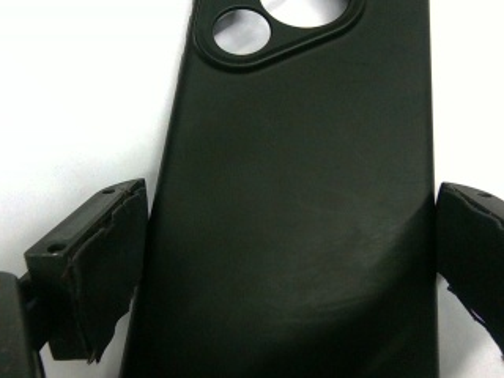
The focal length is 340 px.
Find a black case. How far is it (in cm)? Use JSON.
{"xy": [287, 290], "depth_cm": 8.7}
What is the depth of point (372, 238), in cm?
8.7
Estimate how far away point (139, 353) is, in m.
0.084
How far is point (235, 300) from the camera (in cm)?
8.7
